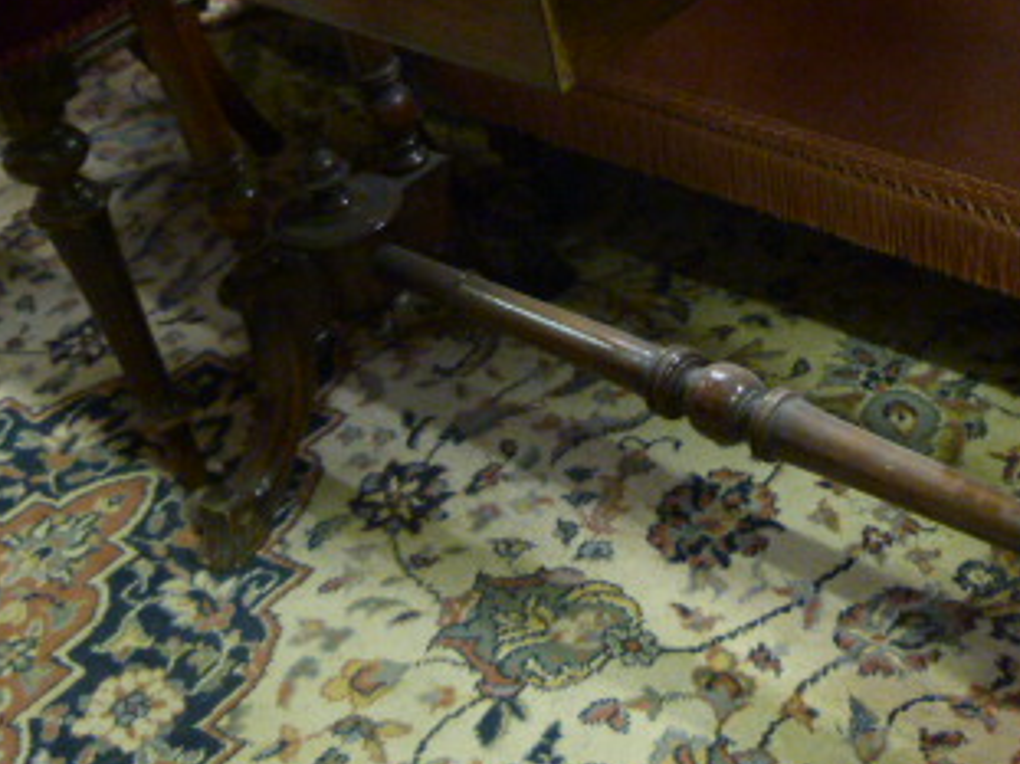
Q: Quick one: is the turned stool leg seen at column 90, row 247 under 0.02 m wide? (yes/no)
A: No.
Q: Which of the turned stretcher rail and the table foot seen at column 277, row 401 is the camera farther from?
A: table foot
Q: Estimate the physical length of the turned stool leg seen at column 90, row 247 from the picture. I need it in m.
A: 0.3
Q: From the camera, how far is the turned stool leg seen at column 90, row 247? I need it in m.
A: 1.5
